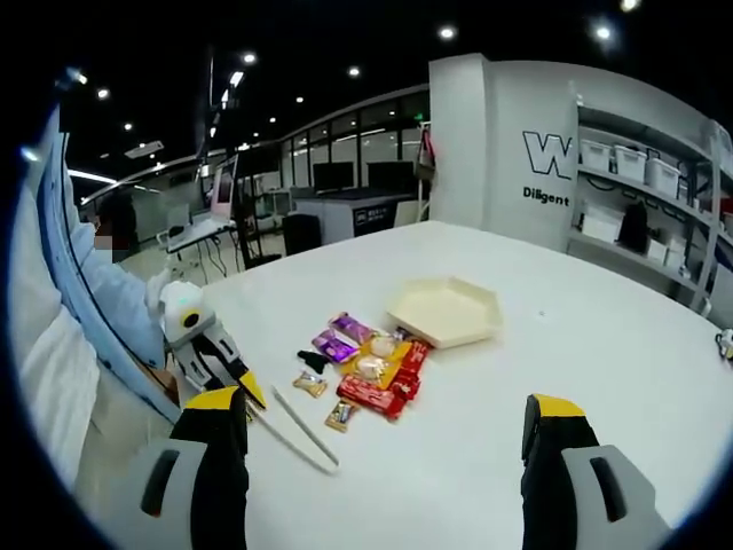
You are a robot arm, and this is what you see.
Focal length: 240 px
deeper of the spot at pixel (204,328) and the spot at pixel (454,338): The spot at pixel (454,338)
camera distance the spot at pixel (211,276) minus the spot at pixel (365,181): -65.7 inches
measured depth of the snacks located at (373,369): 11.9 inches
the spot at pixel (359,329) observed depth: 15.2 inches
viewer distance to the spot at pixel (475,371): 12.2 inches
